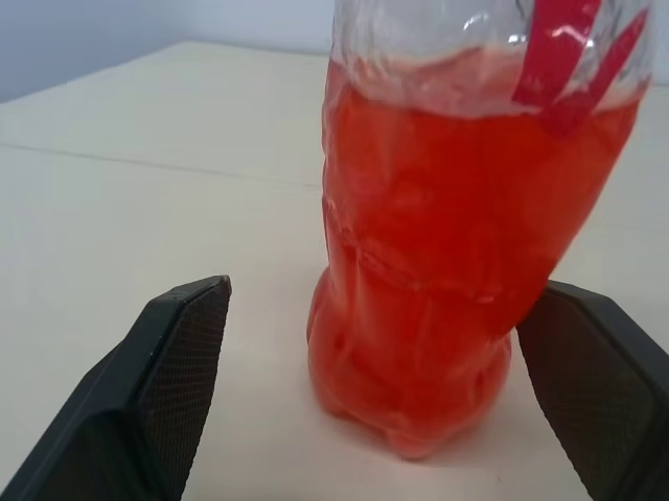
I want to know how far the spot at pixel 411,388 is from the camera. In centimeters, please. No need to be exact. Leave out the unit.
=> 10
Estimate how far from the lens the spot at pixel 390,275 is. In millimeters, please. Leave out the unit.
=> 76
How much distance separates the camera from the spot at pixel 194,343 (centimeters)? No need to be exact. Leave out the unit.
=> 8
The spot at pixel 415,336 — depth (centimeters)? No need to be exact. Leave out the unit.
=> 8
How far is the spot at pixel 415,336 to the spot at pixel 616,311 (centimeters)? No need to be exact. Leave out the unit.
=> 4
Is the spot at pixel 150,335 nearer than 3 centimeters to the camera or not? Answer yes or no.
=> no
